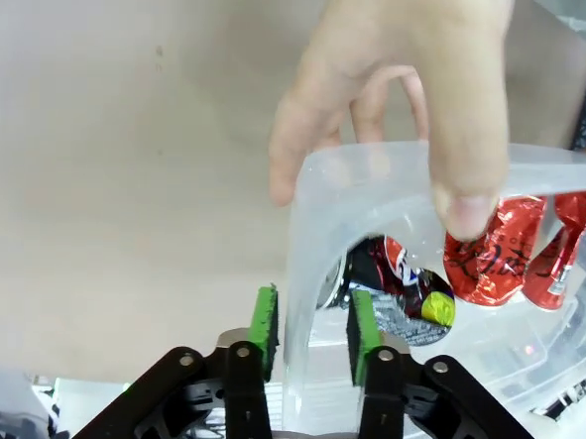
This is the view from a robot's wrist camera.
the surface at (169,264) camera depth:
14 in
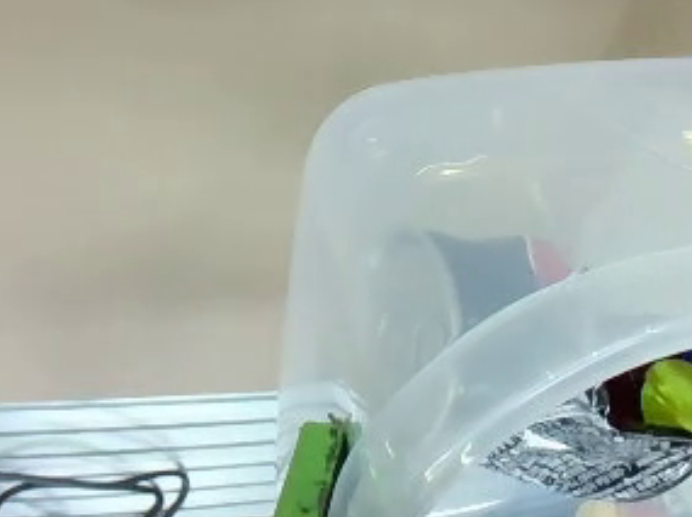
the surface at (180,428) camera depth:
27 in
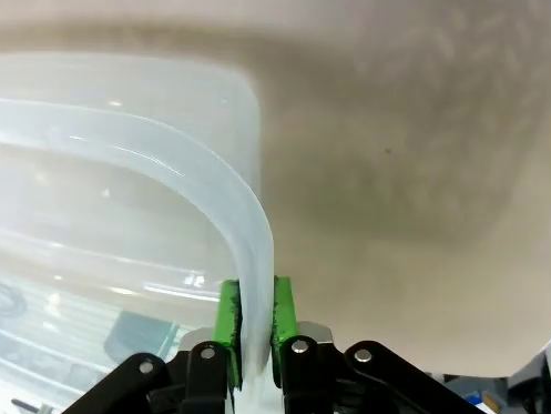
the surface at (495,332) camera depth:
10 in
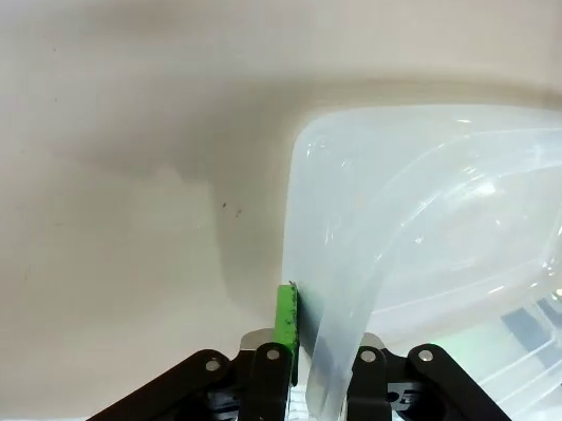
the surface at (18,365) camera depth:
7 in
